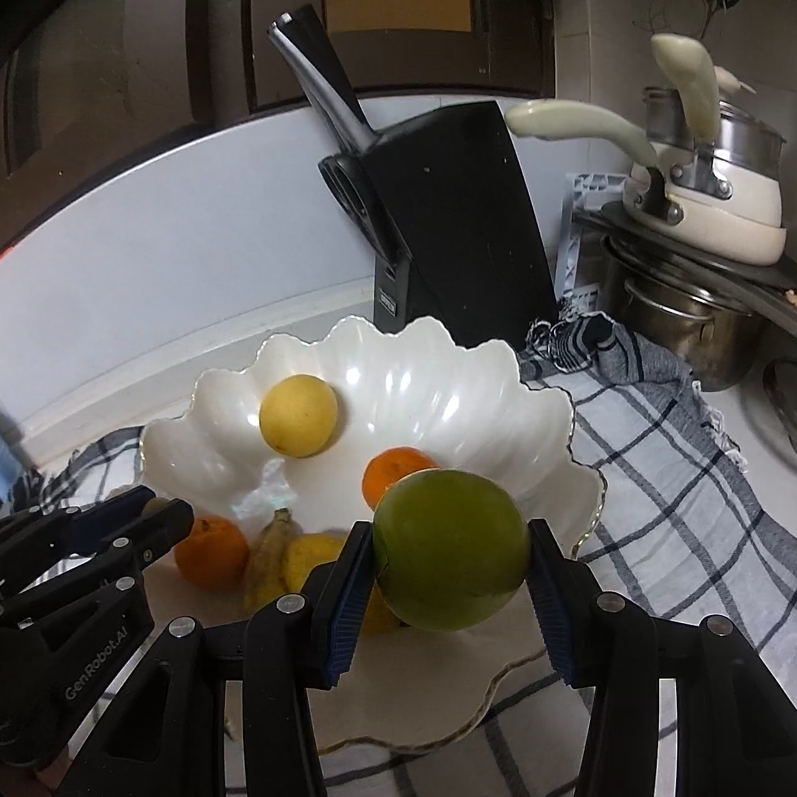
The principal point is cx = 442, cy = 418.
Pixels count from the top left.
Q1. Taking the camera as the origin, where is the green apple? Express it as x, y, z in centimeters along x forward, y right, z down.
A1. (9.1, 0.0, 2.6)

